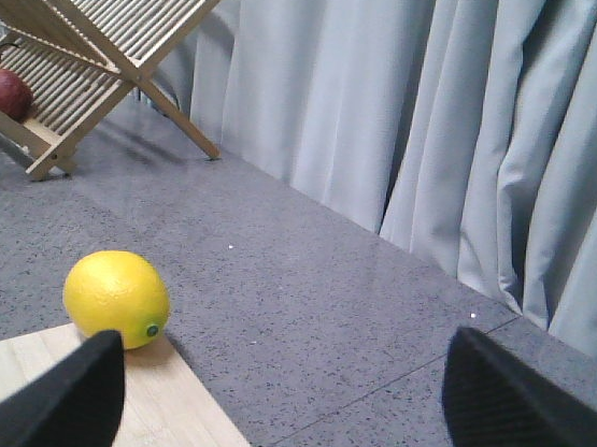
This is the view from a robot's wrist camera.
in the picture how much farther away the surface at <195, 54> is than the surface at <18, 97>
Answer in a sentence.
Answer:
The surface at <195, 54> sits deeper in the scene than the surface at <18, 97>, by 19.0 cm.
Camera-to-surface at <402, 408> range? Answer in a sentence.
Answer:
The surface at <402, 408> lies at roughly 39.6 cm from the camera.
Report the depth value at the surface at <292, 34>. Answer in a sentence.
Answer:
Measured from the camera, the surface at <292, 34> is 74.0 cm away.
closer to camera: the surface at <555, 113> or the surface at <381, 227>? Answer in a sentence.
Answer:
Of the surface at <555, 113> and the surface at <381, 227>, the one in front from the camera's view is the surface at <555, 113>.
